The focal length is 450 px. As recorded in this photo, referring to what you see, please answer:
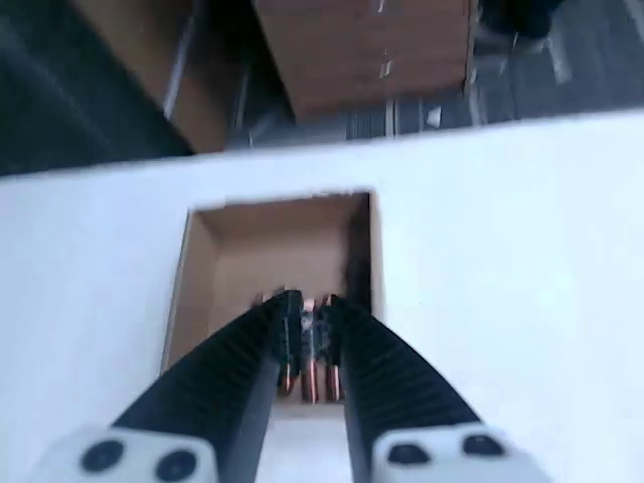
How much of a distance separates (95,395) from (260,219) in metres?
0.197

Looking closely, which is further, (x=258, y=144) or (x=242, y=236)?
(x=258, y=144)

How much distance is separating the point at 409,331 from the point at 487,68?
123.8cm

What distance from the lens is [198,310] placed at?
1.204 ft

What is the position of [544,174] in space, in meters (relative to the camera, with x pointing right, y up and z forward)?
(0.173, 0.055, 0.372)

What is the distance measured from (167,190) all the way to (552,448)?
394 mm

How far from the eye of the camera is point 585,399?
0.296 meters

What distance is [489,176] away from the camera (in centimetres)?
38.2

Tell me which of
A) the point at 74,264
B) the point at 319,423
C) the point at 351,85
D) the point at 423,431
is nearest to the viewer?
the point at 423,431

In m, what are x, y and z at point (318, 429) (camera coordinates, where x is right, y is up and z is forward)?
(-0.010, -0.133, 0.323)

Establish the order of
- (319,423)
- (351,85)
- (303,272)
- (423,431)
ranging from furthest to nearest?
(351,85), (303,272), (319,423), (423,431)

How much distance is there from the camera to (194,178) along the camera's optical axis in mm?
456

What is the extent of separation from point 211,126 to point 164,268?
3.342 ft

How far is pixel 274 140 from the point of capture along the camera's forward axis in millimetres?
1391

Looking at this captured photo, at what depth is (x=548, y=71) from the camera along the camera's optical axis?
130.3 centimetres

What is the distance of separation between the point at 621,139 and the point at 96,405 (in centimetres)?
47.9

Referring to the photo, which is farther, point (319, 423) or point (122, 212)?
point (122, 212)

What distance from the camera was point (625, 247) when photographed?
33.3cm

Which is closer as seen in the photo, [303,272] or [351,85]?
[303,272]

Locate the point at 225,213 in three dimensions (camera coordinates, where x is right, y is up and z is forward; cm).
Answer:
(-8.8, 2.3, 37.4)

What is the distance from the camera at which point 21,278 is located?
17.64 inches

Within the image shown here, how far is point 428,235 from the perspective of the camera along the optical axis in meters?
0.372

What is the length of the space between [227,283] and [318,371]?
0.116 meters
